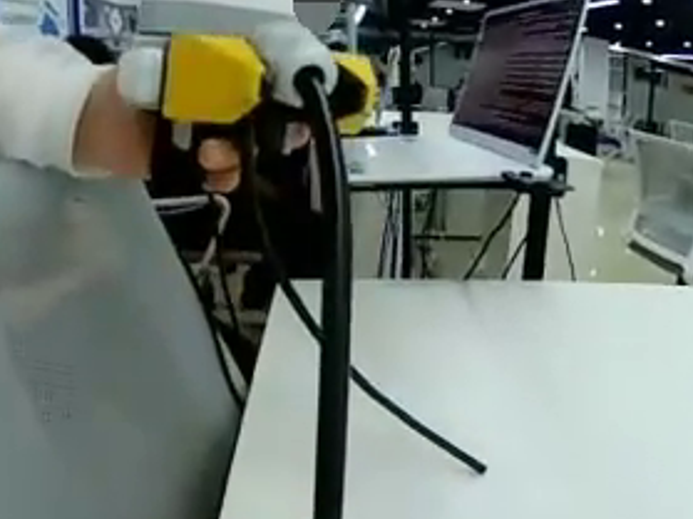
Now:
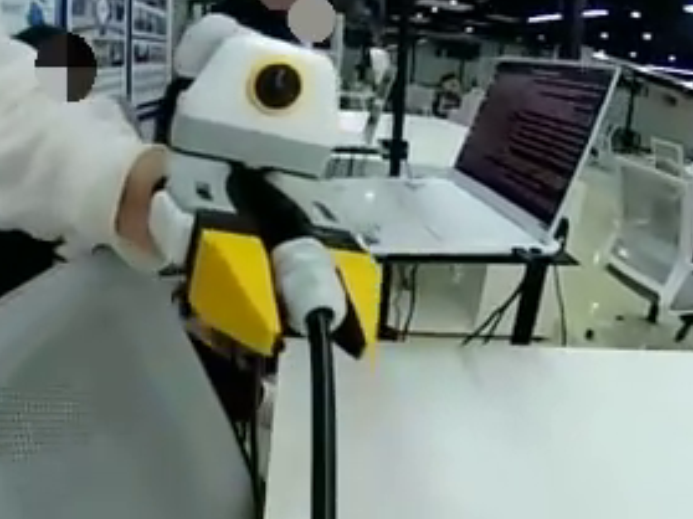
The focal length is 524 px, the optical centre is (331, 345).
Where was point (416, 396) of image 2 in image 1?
[412, 323]
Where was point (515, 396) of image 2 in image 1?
[521, 329]
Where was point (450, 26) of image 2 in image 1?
[466, 27]
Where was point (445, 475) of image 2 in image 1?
[439, 389]
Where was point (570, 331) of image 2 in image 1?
hidden
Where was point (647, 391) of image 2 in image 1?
[660, 320]
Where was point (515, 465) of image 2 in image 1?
[516, 381]
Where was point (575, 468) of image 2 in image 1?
[582, 384]
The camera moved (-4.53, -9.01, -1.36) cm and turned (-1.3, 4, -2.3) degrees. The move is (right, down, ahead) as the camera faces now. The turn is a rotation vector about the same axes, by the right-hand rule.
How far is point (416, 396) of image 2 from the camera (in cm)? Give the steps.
Match in image 1: (412, 323)
Lens distortion: small
Corrected for the turn = (412, 323) rotated by (1.3, -4, 2.3) degrees = (376, 314)
Disparity in y = 314 - 396 = -82 px
Pixels from centre = 314 - 345 = -31 px
Depth = (focal length * move down - pixels from centre * move ahead) / disparity = (524 * (-9.01) - (-31) * (-1.36)) / (-82) = (-4721.24 - 42.16) / (-82) = -4763.4 / (-82) = 58.1 cm
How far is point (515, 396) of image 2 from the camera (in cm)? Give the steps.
Match in image 1: (521, 329)
Lens distortion: too large to triangulate
Depth ≈ 58.7 cm
